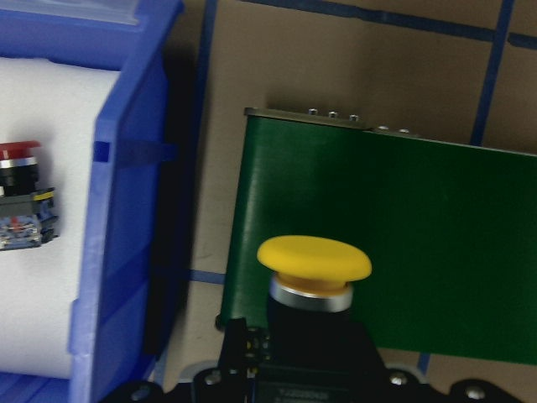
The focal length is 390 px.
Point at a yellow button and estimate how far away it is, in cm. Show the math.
Location: (299, 256)
Opposite edges: (258, 251), (370, 268)
Apparent size = sqrt((370 - 258)^2 + (268 - 251)^2) = 113 px
Real size: about 4.1 cm
Depth = focal length * real size / apparent size = 390 * 4.1 / 113 = 14.2 cm
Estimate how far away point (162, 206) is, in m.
0.332
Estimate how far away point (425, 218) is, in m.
0.260
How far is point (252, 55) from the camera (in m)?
0.315
